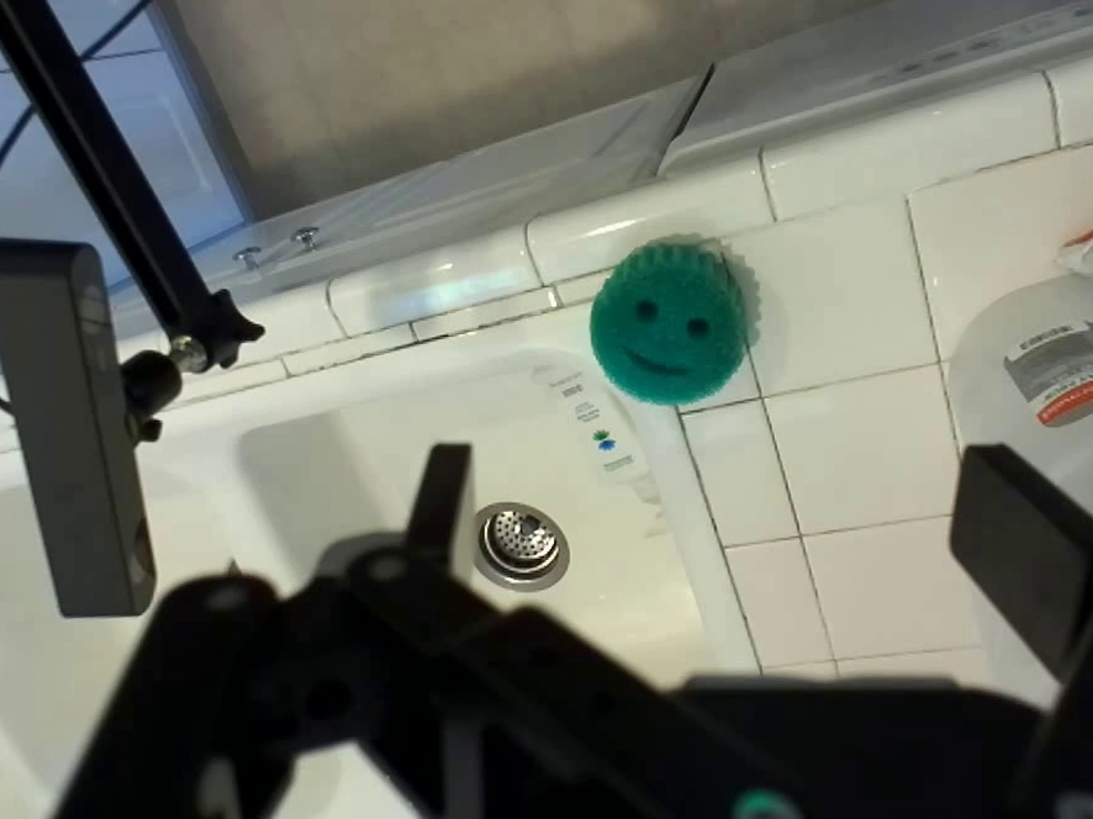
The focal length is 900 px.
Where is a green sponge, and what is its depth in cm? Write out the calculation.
Position in the image: (665, 308)
Opposite edges: (668, 243), (668, 403)
Span in pixels = 403 - 243 = 160 px
Actual span ≈ 10.0 cm
Depth = focal length · actual span / span in pixels = 900 · 10.0 / 160 = 56.2 cm
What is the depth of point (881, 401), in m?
0.585
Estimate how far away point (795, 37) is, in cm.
127.6
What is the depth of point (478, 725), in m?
0.093
